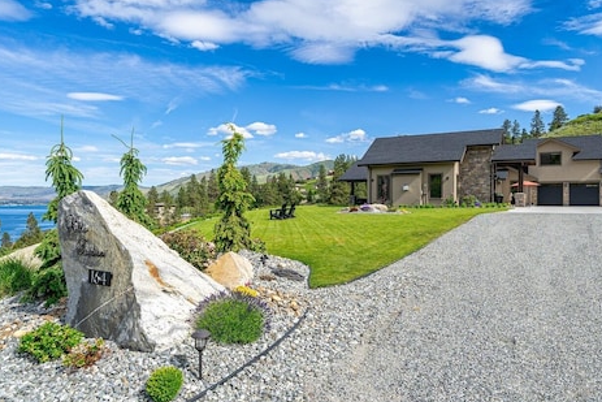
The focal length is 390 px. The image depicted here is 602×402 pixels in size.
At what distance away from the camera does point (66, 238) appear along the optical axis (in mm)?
7125

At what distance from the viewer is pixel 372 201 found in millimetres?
32506

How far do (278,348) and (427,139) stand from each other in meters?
30.0

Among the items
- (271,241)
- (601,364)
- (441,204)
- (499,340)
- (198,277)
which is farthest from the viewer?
(441,204)

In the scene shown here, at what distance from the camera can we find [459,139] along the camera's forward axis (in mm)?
30836

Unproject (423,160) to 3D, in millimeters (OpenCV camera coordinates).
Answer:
(9633, -3133, 29553)

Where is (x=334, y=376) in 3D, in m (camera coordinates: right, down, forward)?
(0.51, 2.59, 5.60)

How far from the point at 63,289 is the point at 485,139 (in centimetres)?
2949

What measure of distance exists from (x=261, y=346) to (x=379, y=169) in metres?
27.4

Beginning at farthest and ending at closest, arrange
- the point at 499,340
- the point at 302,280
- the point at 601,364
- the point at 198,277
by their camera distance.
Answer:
the point at 302,280 → the point at 198,277 → the point at 499,340 → the point at 601,364

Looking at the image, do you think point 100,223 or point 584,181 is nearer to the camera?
point 100,223

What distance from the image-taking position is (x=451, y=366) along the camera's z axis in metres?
5.52

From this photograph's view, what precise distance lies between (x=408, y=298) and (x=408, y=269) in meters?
2.04

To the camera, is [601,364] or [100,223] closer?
[601,364]

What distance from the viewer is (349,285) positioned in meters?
9.60

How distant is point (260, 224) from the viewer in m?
21.1

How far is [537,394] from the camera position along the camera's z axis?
4.62m

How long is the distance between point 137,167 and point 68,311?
5.08m

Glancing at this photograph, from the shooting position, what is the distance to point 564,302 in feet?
24.6

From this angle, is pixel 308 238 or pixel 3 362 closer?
pixel 3 362

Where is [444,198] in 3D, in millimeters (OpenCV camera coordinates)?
(11241, -180, 29294)

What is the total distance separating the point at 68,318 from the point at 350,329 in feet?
16.1

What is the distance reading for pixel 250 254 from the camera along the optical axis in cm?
1196
